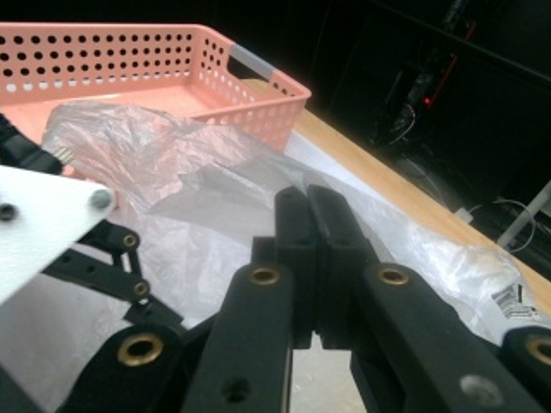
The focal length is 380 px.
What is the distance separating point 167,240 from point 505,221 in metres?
1.631

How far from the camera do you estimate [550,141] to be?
1.372m

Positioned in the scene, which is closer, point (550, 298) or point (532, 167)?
point (550, 298)

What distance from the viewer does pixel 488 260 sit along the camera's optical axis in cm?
31.9

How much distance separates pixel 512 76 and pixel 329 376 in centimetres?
95.1

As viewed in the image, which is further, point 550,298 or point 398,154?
point 398,154

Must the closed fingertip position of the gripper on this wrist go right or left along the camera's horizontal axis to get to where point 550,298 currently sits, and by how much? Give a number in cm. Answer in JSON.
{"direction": "right", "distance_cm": 27.9}

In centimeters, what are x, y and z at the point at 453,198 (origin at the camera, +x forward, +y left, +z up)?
(176.8, -84.7, 3.7)

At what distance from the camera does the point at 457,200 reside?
175.3cm

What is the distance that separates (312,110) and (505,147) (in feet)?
2.725

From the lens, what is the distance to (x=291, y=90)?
0.410 meters

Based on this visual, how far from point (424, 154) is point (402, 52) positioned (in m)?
0.690

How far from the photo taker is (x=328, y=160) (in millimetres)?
466

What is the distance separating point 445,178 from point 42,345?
76.27 inches

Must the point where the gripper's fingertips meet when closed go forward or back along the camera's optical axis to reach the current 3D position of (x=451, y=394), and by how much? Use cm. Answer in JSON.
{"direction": "back", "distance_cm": 6.6}

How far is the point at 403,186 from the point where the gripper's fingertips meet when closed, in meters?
0.420

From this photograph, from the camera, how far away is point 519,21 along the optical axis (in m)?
1.592

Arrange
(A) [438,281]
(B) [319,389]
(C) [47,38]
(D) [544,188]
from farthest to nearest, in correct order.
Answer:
(D) [544,188]
(C) [47,38]
(A) [438,281]
(B) [319,389]

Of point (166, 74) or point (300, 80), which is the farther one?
point (300, 80)

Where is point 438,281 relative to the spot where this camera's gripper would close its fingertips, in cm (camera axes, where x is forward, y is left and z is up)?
(20.4, -12.9, -5.7)

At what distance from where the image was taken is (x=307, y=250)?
0.081 metres

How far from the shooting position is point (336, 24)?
1.310m

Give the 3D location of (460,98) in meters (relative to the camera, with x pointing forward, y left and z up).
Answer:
(1.778, -0.886, 0.515)

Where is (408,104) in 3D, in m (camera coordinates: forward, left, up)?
(1.812, -0.649, 0.498)

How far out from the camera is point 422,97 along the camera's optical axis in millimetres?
1862

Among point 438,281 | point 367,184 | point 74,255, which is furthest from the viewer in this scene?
point 367,184

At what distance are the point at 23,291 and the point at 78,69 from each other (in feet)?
0.903
